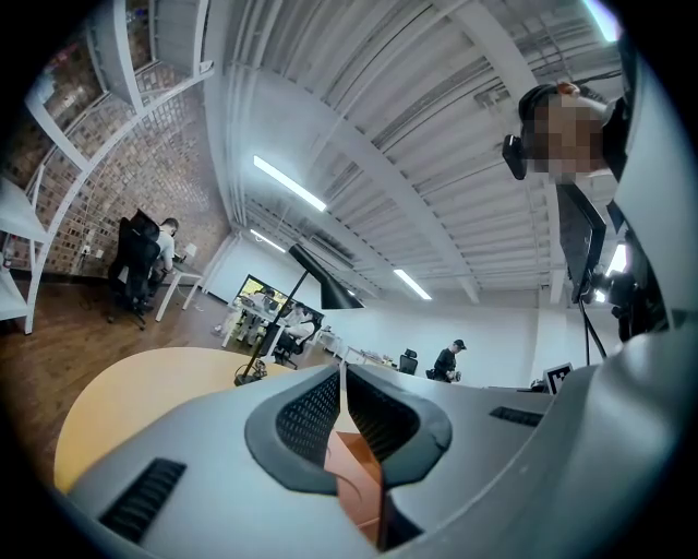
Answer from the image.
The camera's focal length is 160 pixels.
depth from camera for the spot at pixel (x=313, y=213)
Depth: 3116 millimeters.
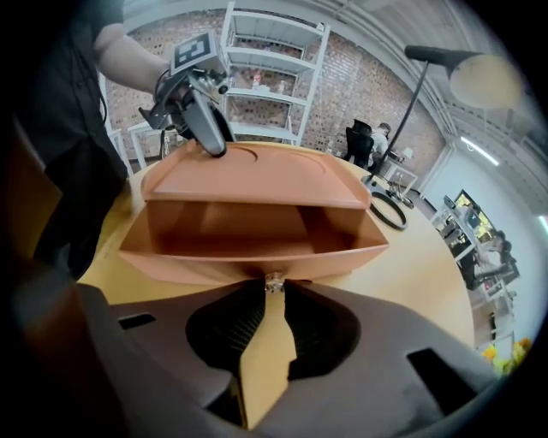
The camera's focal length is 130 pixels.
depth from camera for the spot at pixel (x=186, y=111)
Depth: 120 millimeters.
